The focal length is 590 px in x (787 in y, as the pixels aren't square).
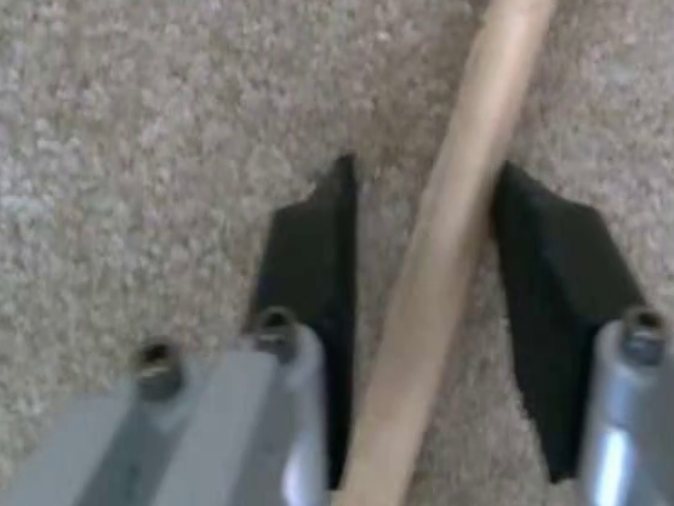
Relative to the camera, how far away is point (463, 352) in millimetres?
148

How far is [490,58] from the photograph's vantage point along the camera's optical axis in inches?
5.11

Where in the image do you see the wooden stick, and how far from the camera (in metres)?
(470, 123), 0.131 metres

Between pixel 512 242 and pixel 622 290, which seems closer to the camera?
pixel 622 290

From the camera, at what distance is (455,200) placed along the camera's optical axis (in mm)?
131

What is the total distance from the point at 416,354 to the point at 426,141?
40mm

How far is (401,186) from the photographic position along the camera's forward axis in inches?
5.76

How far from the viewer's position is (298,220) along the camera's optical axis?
105mm

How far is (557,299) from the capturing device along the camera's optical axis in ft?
0.30

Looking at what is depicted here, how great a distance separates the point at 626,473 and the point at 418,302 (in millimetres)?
56

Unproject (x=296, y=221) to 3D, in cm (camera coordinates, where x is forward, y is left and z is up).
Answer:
(10.5, 0.7, 0.4)

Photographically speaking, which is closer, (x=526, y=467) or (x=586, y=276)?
(x=586, y=276)

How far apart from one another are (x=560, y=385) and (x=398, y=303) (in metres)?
0.05

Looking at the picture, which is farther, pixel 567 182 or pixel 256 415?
pixel 567 182

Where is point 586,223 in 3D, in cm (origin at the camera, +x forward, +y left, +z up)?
(10.1, -4.4, 0.4)

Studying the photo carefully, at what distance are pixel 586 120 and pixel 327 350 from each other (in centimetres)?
8.7

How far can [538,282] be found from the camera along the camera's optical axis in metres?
0.10

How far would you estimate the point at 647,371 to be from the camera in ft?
0.26
